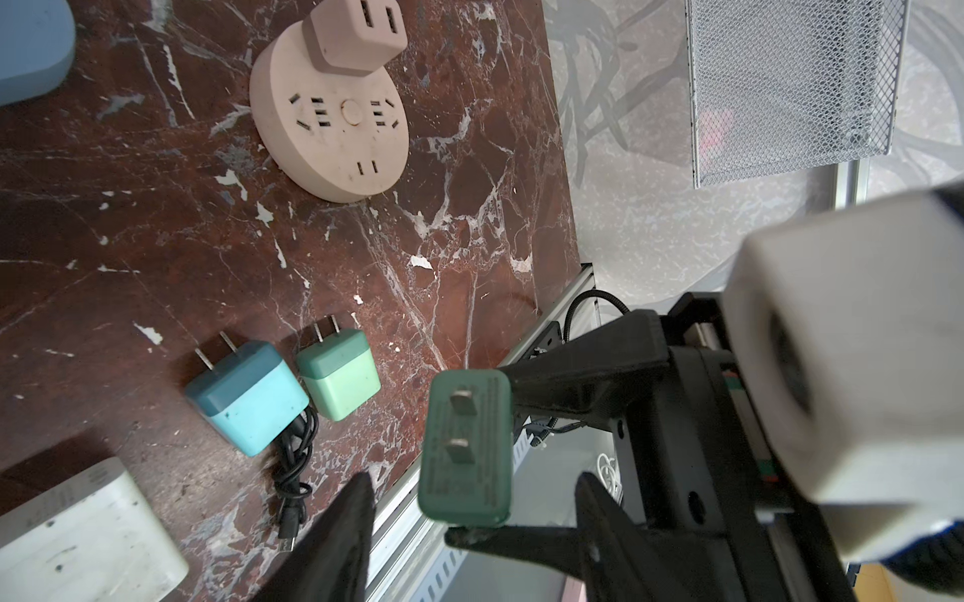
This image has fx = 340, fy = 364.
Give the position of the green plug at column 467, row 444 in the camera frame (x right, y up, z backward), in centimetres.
-0.4, -3.8, -9.6

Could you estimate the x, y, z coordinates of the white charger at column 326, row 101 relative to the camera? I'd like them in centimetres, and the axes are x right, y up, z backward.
-9.6, 11.6, -21.2

